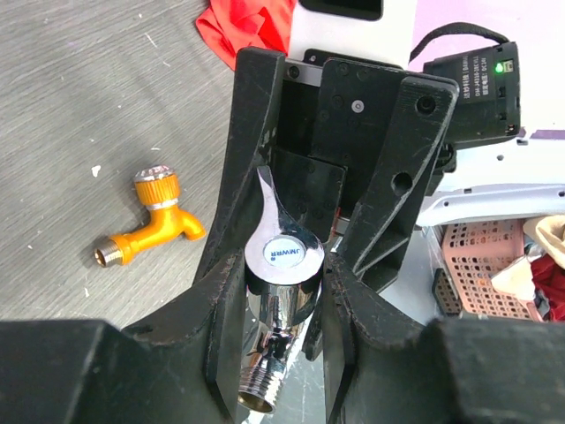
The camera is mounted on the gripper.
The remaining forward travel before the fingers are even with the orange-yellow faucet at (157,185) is 158 millimeters.
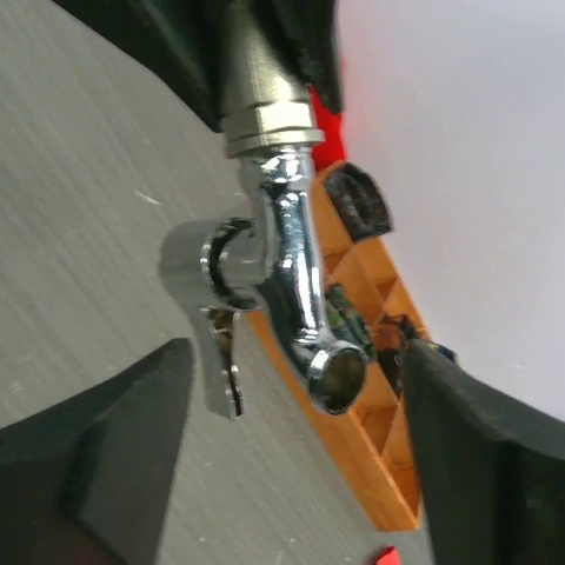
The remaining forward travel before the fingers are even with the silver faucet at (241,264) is 6 millimeters.
